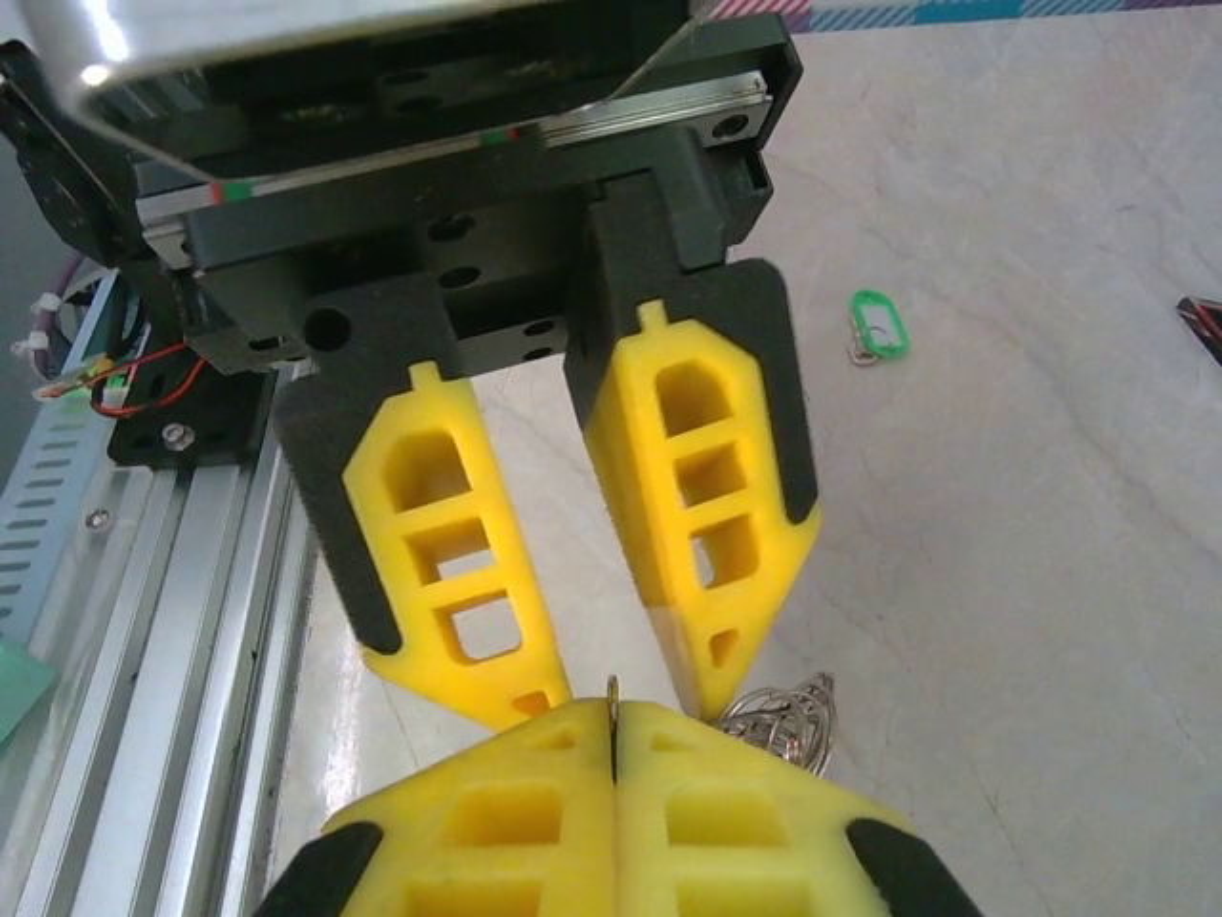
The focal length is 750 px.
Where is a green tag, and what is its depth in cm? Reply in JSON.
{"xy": [873, 325], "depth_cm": 38.4}
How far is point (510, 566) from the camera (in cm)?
10.5
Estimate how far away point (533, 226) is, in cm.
11.1
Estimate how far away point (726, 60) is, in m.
0.114
